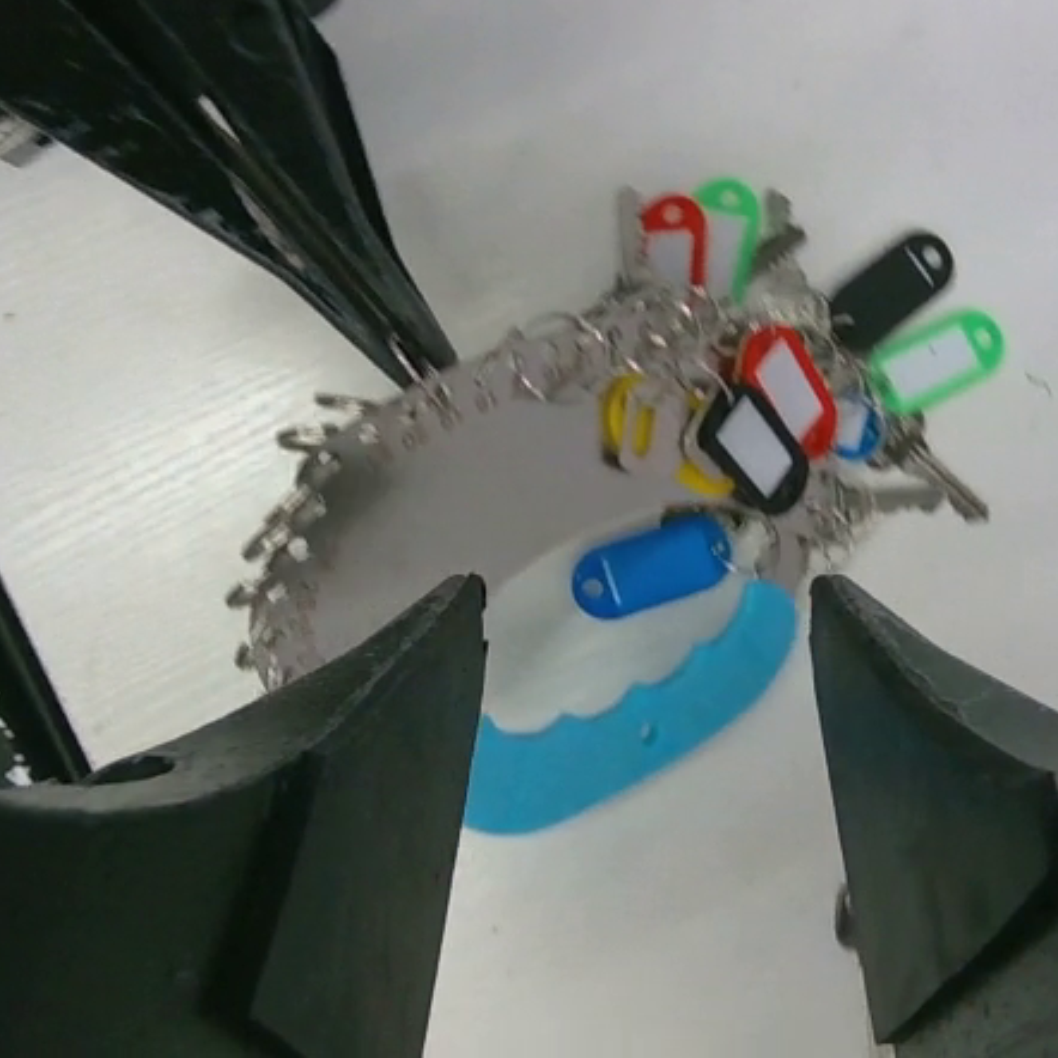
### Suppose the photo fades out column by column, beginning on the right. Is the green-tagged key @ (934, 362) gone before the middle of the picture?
yes

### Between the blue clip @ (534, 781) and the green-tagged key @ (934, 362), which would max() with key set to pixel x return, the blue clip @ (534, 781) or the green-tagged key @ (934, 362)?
the green-tagged key

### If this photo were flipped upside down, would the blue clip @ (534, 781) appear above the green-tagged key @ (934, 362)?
yes

